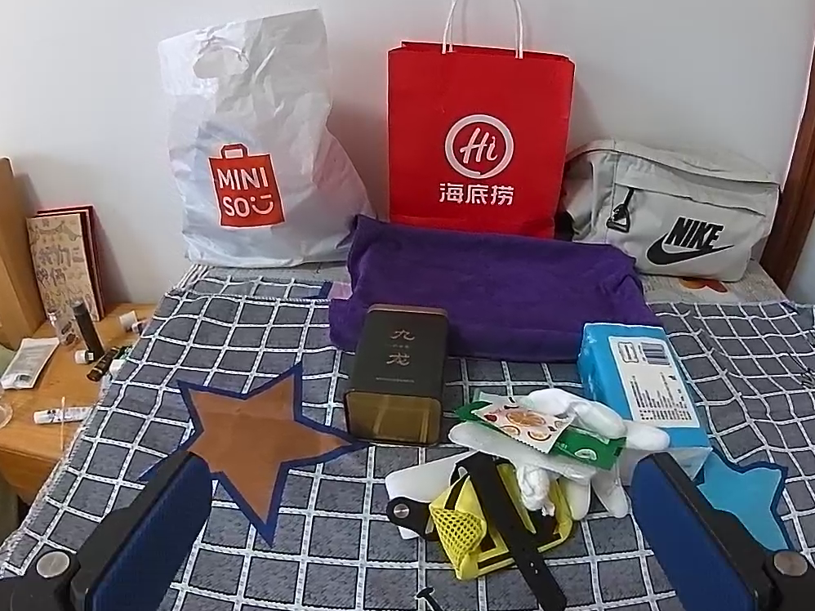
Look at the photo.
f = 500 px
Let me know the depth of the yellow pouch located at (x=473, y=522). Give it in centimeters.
around 31.2 centimeters
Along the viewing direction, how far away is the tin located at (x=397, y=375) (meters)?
around 0.406 meters
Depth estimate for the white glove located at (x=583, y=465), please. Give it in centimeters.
around 32.0 centimeters
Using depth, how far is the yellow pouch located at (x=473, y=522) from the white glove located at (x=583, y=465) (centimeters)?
around 8.4 centimeters
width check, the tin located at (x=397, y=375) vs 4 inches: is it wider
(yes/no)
no
